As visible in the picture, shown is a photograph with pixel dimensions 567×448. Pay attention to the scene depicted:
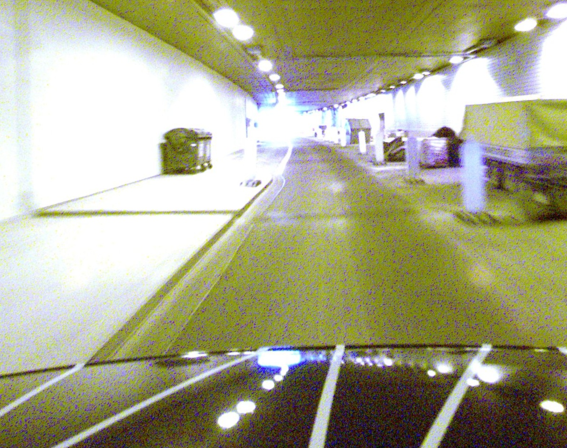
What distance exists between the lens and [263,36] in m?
12.4

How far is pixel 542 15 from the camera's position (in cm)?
992

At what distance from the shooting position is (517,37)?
1271 centimetres

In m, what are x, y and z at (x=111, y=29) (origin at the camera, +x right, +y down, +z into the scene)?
(-4.05, -4.61, 10.21)

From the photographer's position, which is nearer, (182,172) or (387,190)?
(387,190)

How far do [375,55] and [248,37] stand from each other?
666cm

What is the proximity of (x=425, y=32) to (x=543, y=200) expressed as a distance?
801cm

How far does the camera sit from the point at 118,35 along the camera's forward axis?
10629mm

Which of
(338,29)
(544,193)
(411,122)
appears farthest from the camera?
(411,122)

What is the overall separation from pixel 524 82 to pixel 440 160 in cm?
382

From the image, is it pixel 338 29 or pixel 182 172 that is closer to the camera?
pixel 338 29

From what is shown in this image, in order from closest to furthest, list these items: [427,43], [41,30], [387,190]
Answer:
[41,30], [387,190], [427,43]

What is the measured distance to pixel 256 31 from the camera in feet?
38.4

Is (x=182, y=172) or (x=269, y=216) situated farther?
(x=182, y=172)

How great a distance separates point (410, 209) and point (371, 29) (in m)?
6.24

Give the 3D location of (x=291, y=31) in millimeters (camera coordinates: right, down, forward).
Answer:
(259, -5435, 11615)

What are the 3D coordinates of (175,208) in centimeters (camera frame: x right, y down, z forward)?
(-202, -36, 896)

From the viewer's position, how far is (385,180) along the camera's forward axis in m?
12.6

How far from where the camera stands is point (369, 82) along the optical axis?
89.8 feet

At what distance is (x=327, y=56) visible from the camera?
16260 millimetres

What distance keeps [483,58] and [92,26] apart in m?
14.0

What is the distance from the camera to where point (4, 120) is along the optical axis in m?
7.30

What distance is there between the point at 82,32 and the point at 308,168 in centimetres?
982
